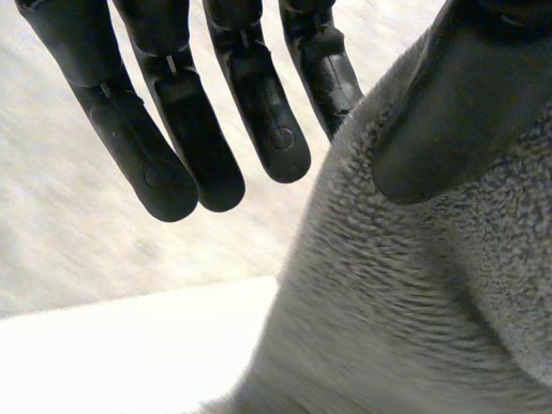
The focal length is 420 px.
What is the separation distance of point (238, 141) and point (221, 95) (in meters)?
0.076

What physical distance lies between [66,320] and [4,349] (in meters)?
0.085

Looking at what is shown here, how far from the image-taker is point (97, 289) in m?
0.563

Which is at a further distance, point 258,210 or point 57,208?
point 258,210

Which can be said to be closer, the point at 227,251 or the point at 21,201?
the point at 21,201

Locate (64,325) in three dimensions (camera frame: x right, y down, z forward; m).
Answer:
(-0.244, 0.137, 0.488)

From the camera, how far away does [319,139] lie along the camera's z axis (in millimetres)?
808

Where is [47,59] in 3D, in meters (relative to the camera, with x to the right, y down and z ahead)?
(-0.278, -0.180, 0.520)

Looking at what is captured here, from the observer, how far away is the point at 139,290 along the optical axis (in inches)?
23.57

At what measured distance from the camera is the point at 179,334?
0.471 metres

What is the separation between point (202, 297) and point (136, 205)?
161 mm

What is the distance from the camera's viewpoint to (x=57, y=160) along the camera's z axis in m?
0.529

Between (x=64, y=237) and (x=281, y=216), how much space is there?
0.354 meters

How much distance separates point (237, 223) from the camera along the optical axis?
699 mm

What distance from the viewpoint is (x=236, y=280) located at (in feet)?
2.298

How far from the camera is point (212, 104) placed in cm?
66.6

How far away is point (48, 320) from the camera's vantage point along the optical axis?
504mm

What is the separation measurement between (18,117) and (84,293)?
0.230 metres

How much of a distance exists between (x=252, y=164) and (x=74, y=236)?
0.297 m

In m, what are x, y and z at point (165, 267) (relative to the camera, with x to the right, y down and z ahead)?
(-0.162, 0.089, 0.622)
